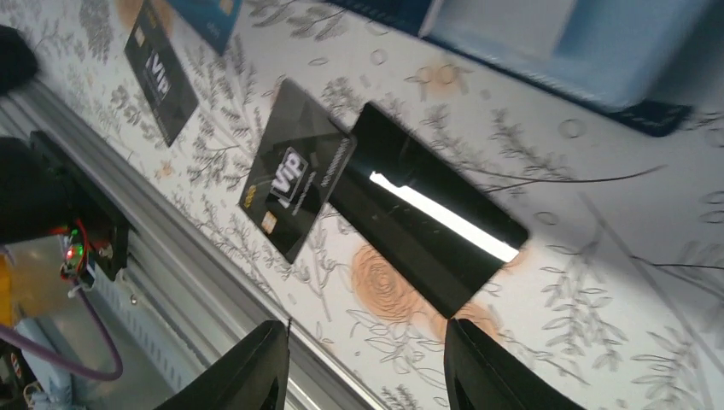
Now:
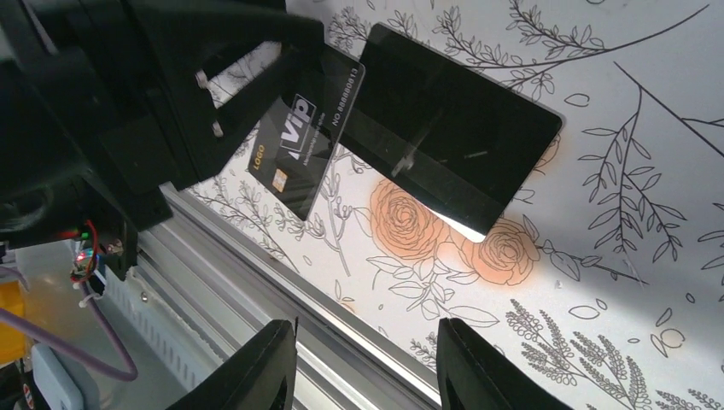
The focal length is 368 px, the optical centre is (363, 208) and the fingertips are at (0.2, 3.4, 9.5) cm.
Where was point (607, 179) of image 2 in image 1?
[563, 291]
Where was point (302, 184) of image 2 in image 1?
[290, 231]
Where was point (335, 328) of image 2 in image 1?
[318, 359]
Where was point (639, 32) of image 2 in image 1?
[604, 172]
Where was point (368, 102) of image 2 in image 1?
[356, 173]
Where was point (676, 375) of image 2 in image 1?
out of view
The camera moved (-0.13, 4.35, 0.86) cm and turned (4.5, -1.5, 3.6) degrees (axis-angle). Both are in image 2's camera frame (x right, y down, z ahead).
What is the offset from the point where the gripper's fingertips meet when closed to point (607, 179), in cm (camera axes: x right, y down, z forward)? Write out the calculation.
Match in image 1: (563, 291)
Lens distortion: small
Corrected for the turn = (563, 291) rotated by (-4.5, 1.5, -3.6) degrees = (586, 310)
Disparity in y = 310 - 179 = 131 px
Pixels from centre = 310 - 208 = 102 px
Depth = (focal length × move down - pixels from centre × move ahead) / disparity = (368 × 4.35 - 102 × 0.86) / 131 = (1600.8 - 87.72) / 131 = 1513.08 / 131 = 11.6 cm
Right of the camera = (x - centre x) × depth / focal length = (607 - 363) × 11.6 / 368 = 7.7 cm
Down from the camera = (y - centre y) × depth / focal length = (179 - 208) × 11.6 / 368 = -0.9 cm
From the fingertips = (right, down, depth) - fingertips = (7.7, -0.9, 11.6) - (0.2, 3.4, 9.5) = (7.5, -4.3, 2.1) cm
Between the fingers? no
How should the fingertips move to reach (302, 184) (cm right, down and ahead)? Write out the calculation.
Match in image 1: (290, 231)
Lens distortion: small
Corrected for the turn = (290, 231) rotated by (-4.5, 1.5, -3.6) degrees = (302, 264)
Disparity in y = 264 - 184 = 80 px
Pixels from centre = 264 - 208 = 56 px
Depth = (focal length × move down - pixels from centre × move ahead) / disparity = (368 × 4.35 - 56 × 0.86) / 80 = (1600.8 - 48.16) / 80 = 1552.64 / 80 = 19.4 cm
Right of the camera = (x - centre x) × depth / focal length = (302 - 363) × 19.4 / 368 = -3.2 cm
Down from the camera = (y - centre y) × depth / focal length = (184 - 208) × 19.4 / 368 = -1.3 cm
From the fingertips = (right, down, depth) - fingertips = (-3.2, -1.3, 19.4) - (0.2, 3.4, 9.5) = (-3.4, -4.7, 9.9) cm
Between the fingers? no
